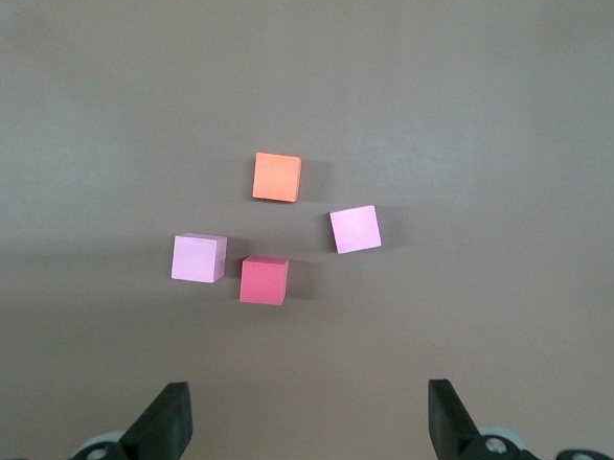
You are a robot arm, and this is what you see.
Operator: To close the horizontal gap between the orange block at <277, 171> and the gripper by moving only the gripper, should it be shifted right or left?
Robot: left
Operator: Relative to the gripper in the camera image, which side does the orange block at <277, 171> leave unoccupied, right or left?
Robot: right
